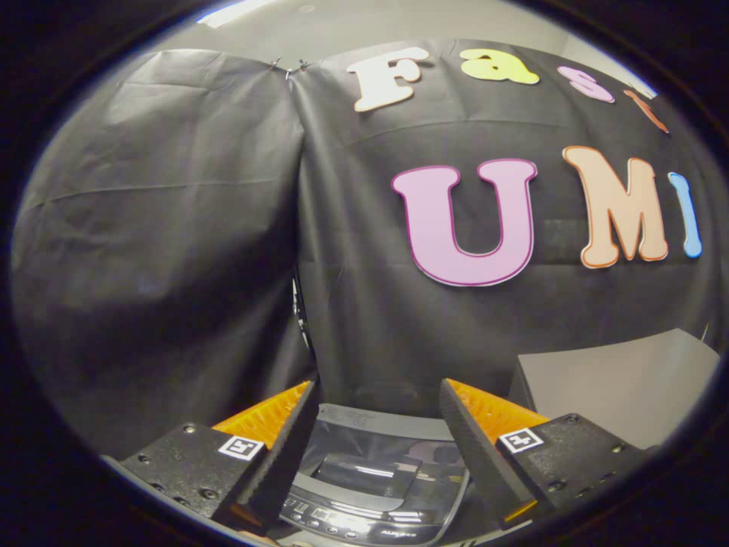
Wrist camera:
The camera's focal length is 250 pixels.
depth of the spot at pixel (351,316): 53.3 centimetres
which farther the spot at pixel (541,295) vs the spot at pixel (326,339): the spot at pixel (326,339)
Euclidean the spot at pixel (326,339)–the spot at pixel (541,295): 47.1 centimetres
